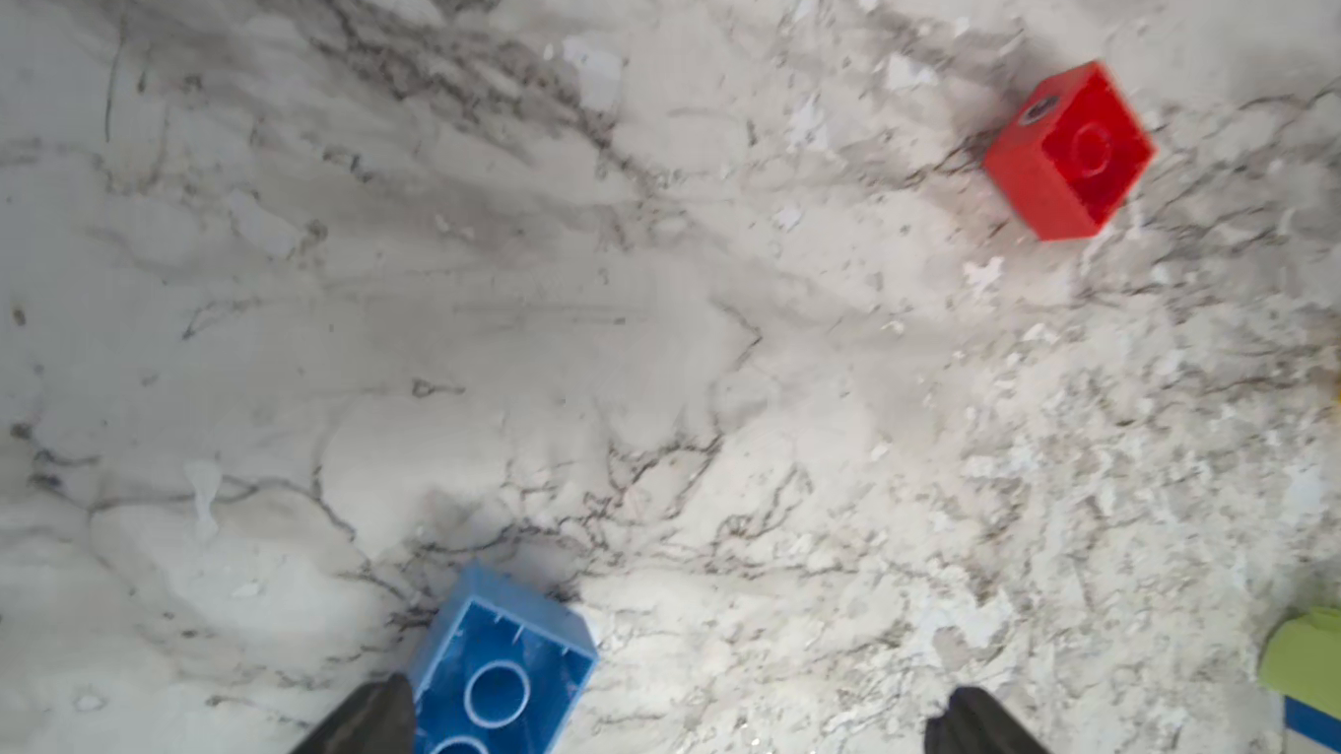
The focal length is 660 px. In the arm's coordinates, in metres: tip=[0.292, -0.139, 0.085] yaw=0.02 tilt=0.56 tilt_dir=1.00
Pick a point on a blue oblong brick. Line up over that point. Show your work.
Blue oblong brick: pixel (489, 737)
Spot straight below the gripper: (567, 552)
Gap right in the picture ≈ -0.021 m
Gap up in the picture ≈ -0.032 m
Picture right, in the arm's axes = (cos(yaw), sin(yaw)) = (cos(0.02), sin(0.02)) = (1.000, 0.020)
Picture up, in the arm's axes = (-sin(yaw), cos(yaw)) = (-0.020, 1.000)
Move = gap right · picture right + gap up · picture up = -0.021 · (1.000, 0.020) + (-0.032) · (-0.020, 1.000) = (-0.020, -0.032) m
Goal = tip + move = (0.292, -0.139) + (-0.020, -0.032) = (0.272, -0.171) m
Distance to move = √((-0.020)² + (-0.032)²) = 0.038 m
Lined up before the move (within 0.02 m)? 0.038 ≥ 0.02, so no
